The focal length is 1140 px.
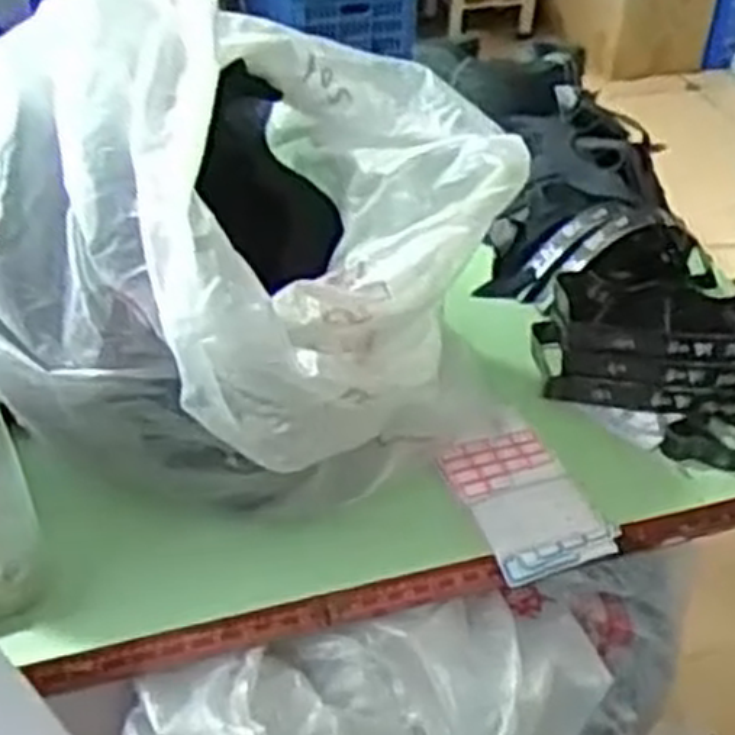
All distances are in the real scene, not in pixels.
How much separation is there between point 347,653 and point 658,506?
36.6 centimetres

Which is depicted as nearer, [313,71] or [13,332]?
[13,332]

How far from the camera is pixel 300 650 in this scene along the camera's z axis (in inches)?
40.53

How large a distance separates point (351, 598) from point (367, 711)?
0.337 ft

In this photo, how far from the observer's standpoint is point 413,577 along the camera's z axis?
106.6 centimetres

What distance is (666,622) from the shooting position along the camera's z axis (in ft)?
3.864

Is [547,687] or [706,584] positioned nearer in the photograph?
[547,687]

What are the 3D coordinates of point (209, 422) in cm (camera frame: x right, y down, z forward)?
(-12.8, 4.6, 94.9)

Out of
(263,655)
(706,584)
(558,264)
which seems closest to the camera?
(263,655)

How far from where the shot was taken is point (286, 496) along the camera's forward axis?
3.621 feet

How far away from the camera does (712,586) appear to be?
1.922 meters

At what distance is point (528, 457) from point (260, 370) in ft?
1.233

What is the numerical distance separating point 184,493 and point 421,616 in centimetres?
24.6

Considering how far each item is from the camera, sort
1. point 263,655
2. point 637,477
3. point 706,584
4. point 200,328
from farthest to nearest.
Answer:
point 706,584
point 637,477
point 263,655
point 200,328

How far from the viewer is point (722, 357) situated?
3.860ft

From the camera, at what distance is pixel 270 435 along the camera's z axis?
0.962 metres

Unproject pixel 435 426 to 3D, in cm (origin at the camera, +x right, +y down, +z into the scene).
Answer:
(6.7, 5.9, 112.5)

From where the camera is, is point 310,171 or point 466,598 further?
point 310,171

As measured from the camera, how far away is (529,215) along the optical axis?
1426mm

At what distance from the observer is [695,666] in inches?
71.52

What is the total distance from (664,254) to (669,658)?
53.9cm

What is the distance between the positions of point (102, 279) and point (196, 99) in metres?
0.168

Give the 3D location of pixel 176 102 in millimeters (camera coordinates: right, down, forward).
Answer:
(-153, -213, 953)
